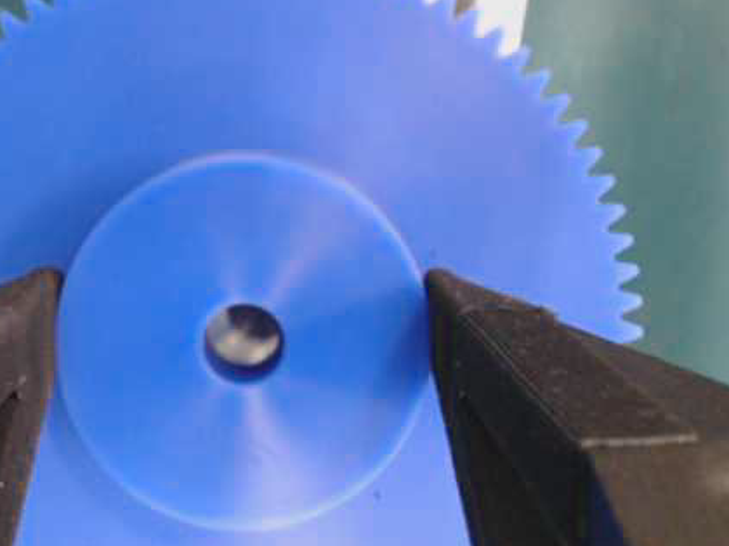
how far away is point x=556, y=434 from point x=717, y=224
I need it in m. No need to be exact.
0.16 m
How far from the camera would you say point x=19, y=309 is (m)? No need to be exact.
0.13 m
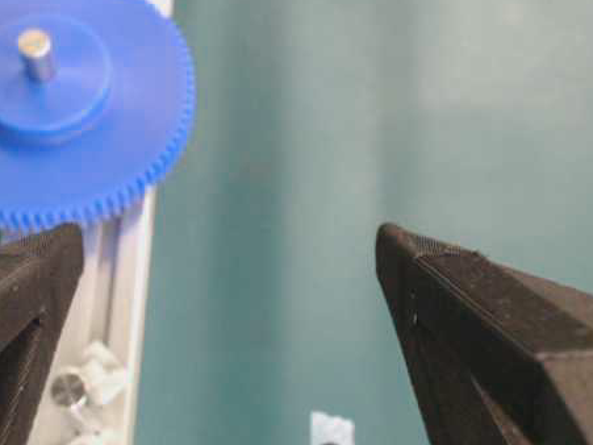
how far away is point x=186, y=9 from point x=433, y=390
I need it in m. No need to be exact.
0.34 m
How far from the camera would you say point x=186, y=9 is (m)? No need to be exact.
0.44 m
